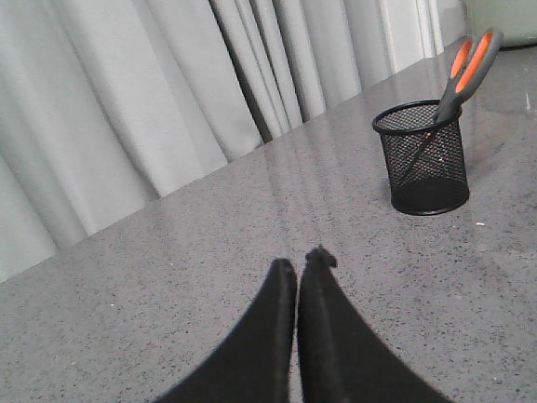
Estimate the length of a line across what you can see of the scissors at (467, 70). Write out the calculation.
True size ~ 9.9 cm
Edge pixels: (443, 120), (489, 28)
Size in the image = sqrt((489 - 443)**2 + (120 - 28)**2) = 103 px
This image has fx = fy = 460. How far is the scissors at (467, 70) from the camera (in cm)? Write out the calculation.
Depth = focal length * true size / size in the image = 460 * 9.9 / 103 = 44.2 cm
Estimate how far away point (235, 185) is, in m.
0.666
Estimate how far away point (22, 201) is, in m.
0.573
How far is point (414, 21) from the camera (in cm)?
109.2
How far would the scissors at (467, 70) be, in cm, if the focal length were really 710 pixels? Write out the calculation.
Depth = focal length * true size / size in the image = 710 * 9.9 / 103 = 68.2 cm
